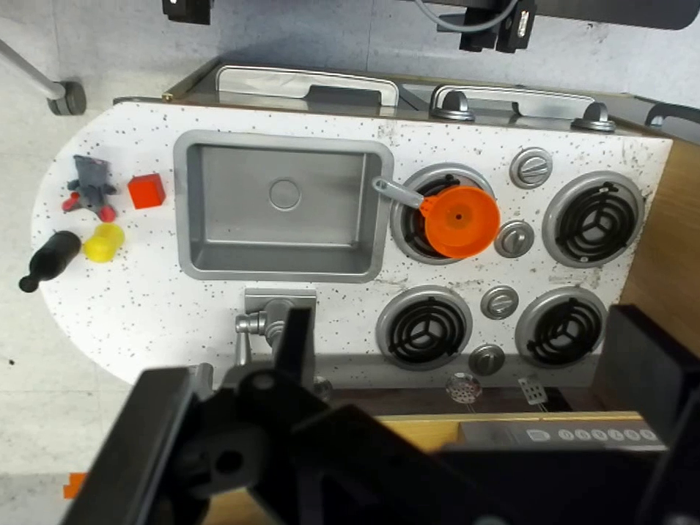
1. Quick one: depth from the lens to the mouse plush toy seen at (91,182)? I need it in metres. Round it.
About 0.57 m
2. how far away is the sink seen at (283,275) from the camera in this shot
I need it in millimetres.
About 678 mm
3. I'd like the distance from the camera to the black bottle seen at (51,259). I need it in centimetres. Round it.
About 58 cm
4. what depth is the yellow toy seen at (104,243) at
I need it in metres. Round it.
About 0.61 m
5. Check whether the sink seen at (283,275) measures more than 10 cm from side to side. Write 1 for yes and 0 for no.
1
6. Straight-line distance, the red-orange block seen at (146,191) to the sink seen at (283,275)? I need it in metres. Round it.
About 0.19 m
